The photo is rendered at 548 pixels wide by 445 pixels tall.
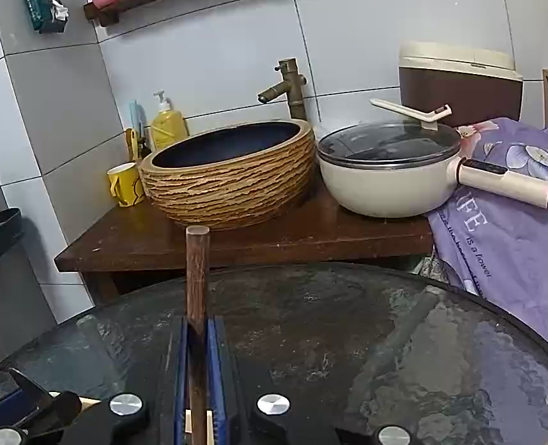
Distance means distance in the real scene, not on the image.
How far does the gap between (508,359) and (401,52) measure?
0.705 metres

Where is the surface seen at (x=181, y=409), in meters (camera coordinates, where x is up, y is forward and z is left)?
(-0.041, 0.078, 0.019)

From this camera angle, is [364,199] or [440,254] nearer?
[440,254]

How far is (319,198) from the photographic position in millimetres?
835

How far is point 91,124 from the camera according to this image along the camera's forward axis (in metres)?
0.977

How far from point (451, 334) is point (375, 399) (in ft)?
0.428

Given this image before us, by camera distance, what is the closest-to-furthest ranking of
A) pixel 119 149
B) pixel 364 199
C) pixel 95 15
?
pixel 364 199, pixel 95 15, pixel 119 149

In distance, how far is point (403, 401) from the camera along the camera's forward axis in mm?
349

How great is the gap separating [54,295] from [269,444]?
106.5 centimetres

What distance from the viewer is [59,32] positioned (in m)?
0.809

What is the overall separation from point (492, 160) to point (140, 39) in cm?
95.5

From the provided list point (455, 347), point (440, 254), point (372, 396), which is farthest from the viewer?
point (440, 254)

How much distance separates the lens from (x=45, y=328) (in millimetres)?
943

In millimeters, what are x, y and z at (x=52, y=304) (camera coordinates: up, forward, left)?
(-237, 964, 615)

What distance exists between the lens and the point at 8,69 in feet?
2.218

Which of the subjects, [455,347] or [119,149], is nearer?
[455,347]

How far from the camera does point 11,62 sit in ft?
2.245

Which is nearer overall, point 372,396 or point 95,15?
point 372,396

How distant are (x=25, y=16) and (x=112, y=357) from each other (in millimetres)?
817

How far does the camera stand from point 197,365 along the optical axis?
117mm

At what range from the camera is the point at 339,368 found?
408 millimetres

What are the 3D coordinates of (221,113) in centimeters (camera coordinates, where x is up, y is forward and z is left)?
(30.8, 107.5, 14.0)

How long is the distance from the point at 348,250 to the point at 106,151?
2.460ft
